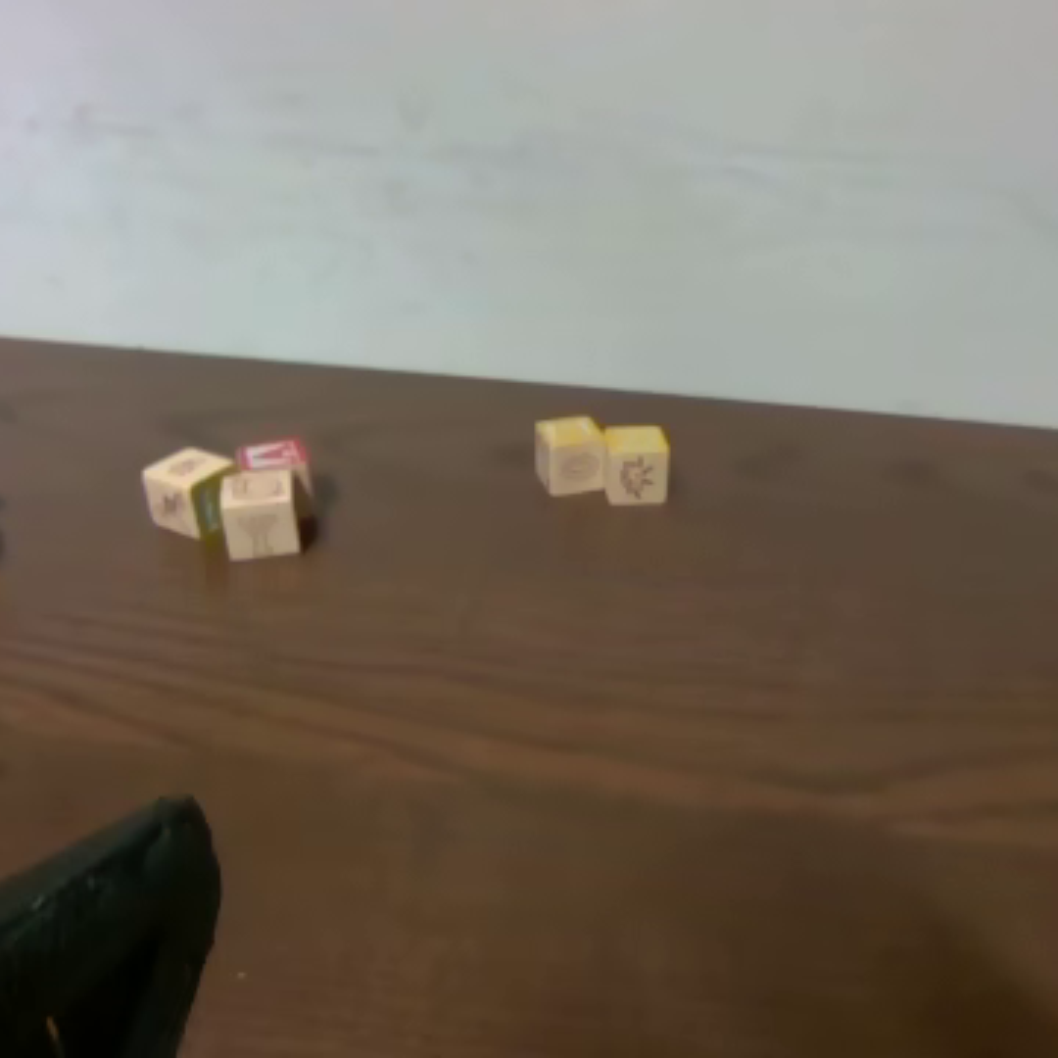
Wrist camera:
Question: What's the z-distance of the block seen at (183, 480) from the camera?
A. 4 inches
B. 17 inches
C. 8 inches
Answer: B. 17 inches

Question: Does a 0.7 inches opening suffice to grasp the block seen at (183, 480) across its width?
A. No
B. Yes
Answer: A. No

